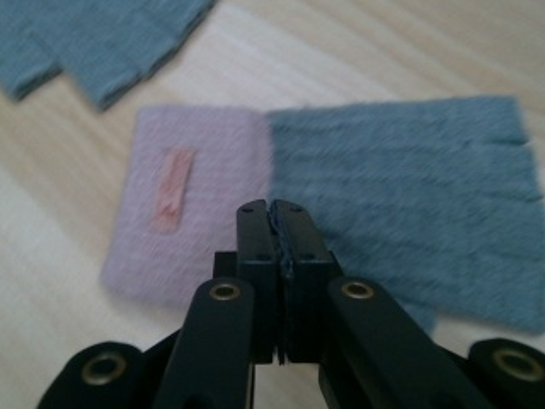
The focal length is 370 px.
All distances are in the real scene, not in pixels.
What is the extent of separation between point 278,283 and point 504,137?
129 millimetres

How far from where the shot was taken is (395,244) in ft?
0.437

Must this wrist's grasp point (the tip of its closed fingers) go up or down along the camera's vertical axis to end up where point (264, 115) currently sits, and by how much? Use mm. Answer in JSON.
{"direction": "up", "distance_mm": 45}

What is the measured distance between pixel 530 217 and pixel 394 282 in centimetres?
6.3

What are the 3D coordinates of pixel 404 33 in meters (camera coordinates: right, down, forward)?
(0.060, -0.079, 0.176)

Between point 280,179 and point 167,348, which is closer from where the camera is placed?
point 167,348

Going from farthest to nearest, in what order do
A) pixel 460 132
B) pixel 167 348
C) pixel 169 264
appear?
pixel 460 132 → pixel 169 264 → pixel 167 348

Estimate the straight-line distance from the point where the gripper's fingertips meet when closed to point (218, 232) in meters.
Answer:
0.027

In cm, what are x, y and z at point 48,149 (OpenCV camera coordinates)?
(-10.0, -2.5, 15.6)

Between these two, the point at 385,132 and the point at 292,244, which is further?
the point at 385,132

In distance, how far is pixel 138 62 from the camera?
16.3 cm

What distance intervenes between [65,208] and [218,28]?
0.110 metres

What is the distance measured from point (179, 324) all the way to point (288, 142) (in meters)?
0.084

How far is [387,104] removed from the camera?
6.41 inches

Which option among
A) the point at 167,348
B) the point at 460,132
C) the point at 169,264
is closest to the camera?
the point at 167,348

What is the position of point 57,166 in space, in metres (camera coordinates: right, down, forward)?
(-0.094, -0.017, 0.153)

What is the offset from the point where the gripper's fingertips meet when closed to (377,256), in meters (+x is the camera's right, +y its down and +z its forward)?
(0.038, 0.012, 0.020)

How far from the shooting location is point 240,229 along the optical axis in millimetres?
89

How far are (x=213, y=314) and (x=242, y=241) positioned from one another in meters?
0.024

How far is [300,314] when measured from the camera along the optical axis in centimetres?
7.6

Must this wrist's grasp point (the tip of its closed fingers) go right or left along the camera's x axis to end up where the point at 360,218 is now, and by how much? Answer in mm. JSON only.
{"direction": "right", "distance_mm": 33}

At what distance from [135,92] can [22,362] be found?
0.393ft

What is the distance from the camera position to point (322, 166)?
14.9cm

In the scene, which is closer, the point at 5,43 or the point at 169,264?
the point at 169,264

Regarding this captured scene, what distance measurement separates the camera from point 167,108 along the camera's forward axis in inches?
6.23

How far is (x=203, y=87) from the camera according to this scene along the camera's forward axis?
0.544 feet

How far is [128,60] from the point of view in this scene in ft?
0.534
